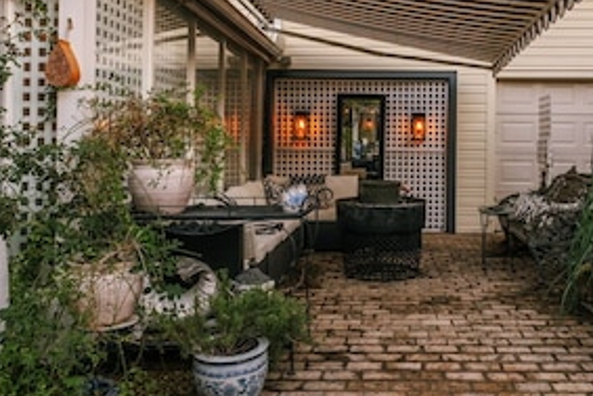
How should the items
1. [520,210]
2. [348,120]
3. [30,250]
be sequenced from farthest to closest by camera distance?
[348,120] → [520,210] → [30,250]

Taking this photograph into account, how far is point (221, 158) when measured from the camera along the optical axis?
486 cm

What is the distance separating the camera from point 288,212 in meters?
3.77

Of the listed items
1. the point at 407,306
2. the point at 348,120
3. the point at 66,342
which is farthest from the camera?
the point at 348,120

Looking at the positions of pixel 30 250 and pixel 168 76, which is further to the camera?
pixel 168 76

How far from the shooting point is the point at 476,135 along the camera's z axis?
8.39 metres

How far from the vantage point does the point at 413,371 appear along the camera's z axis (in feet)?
11.3

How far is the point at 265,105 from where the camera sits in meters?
8.48

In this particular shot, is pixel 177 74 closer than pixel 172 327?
No

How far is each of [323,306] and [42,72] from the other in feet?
8.76

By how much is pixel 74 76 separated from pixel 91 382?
1.58 meters

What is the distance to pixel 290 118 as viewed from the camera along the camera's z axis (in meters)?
8.69

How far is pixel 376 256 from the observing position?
21.1 feet

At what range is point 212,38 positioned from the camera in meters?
6.14

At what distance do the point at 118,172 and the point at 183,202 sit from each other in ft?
1.62

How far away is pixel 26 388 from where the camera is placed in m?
2.75

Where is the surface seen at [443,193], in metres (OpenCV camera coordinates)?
(2.21, -0.08, 8.50)

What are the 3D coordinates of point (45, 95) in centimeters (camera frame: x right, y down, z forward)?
(-143, -62, 360)

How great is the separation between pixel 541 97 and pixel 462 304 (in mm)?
4699

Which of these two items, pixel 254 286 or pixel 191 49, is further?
pixel 191 49

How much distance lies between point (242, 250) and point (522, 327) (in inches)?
81.8

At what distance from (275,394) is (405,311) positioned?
1.75 m

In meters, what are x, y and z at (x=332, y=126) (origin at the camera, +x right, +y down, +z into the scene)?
(0.57, -1.09, 8.65)
